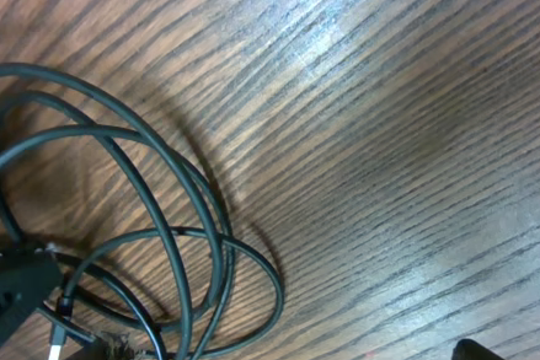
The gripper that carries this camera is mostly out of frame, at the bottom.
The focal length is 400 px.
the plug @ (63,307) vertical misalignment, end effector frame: Down by 0.050 m
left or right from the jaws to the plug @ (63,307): Left
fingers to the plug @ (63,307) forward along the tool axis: 0.081 m
